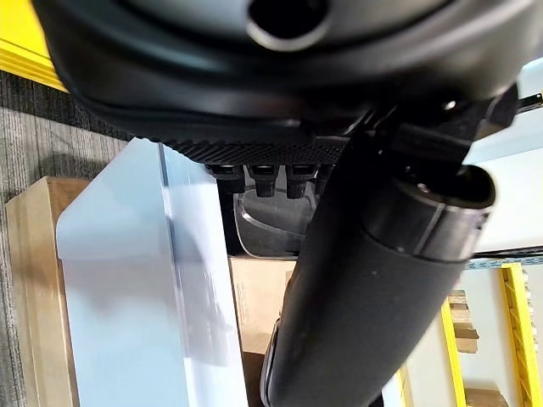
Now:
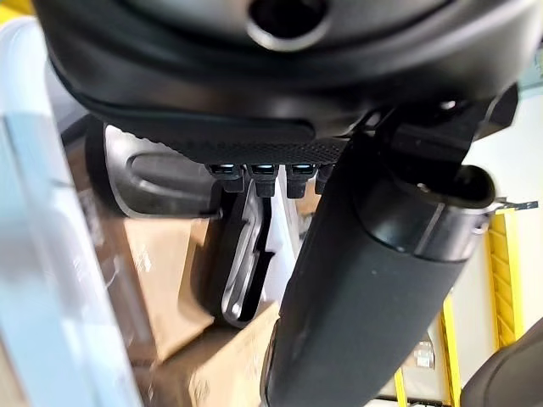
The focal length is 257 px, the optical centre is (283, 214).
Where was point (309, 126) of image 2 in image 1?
on the gripper
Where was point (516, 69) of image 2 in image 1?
on the gripper
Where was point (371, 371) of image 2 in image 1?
on the gripper
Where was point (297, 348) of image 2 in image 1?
on the gripper
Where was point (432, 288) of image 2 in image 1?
on the gripper
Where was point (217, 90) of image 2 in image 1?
on the gripper
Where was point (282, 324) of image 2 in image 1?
on the gripper
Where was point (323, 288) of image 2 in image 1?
on the gripper
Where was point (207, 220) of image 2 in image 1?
[293, 258]
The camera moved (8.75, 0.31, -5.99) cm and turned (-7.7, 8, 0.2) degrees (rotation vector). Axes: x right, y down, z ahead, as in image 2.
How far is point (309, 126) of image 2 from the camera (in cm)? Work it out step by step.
Same point in image 1: it moves with the camera, so can't triangulate
Estimated depth ≈ 6.1 cm
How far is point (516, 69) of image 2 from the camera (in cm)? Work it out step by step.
Same point in image 1: it moves with the camera, so can't triangulate
Estimated depth ≈ 4.9 cm
